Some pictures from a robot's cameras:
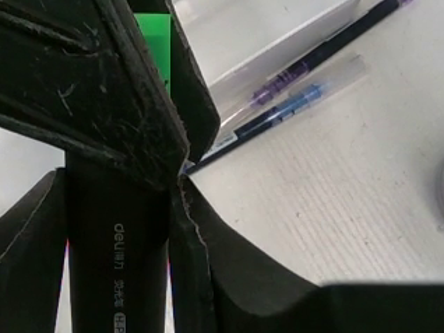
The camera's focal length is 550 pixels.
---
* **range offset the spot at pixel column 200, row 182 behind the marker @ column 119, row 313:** 18.2 centimeters
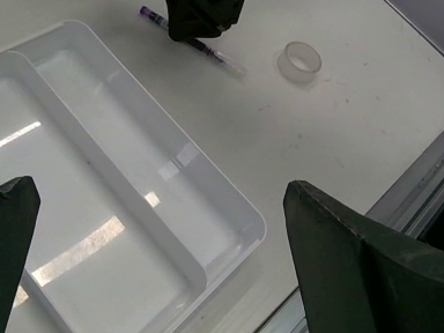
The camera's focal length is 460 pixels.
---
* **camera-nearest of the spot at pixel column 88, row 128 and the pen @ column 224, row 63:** The spot at pixel column 88, row 128
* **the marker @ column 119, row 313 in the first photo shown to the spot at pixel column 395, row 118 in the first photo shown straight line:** 22.6 centimeters
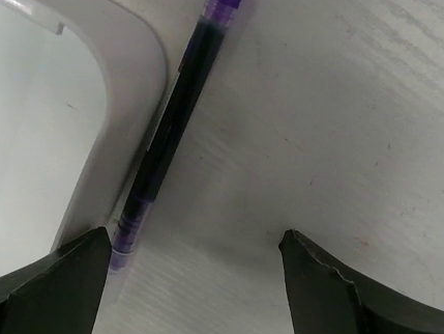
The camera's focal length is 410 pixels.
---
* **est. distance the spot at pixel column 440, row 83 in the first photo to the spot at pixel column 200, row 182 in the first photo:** 14.5 centimeters
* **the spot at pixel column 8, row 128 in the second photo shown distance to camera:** 37.8 centimeters
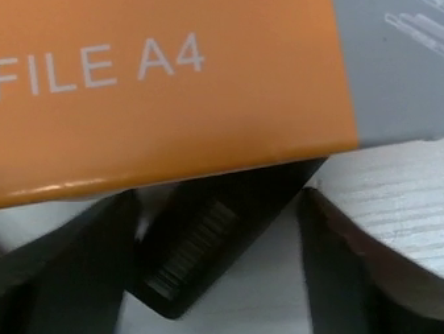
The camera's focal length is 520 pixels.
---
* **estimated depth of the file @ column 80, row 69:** 7.5 centimeters
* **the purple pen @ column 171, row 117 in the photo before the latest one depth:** 13.6 centimeters
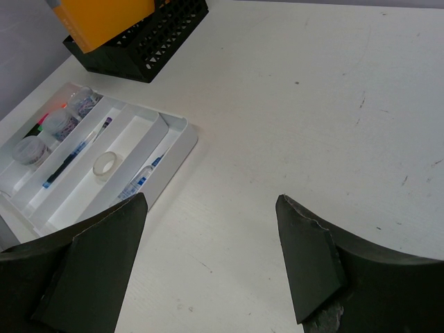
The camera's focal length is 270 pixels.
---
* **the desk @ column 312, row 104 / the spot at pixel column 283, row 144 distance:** 8.4 centimeters
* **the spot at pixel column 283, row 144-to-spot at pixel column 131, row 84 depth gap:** 21.7 centimeters
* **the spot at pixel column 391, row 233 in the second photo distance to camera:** 10.2 centimeters
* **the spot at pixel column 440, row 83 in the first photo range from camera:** 32.0 centimeters
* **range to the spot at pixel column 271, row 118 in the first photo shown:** 32.0 centimeters
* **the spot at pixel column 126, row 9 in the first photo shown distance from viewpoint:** 11.7 centimeters
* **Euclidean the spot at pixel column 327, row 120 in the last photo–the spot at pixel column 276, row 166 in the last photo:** 10.4 centimeters
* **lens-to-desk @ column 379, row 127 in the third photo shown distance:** 12.8 centimeters
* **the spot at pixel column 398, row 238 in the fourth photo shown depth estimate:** 15.0 centimeters
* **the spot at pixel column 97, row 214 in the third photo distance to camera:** 13.9 centimeters
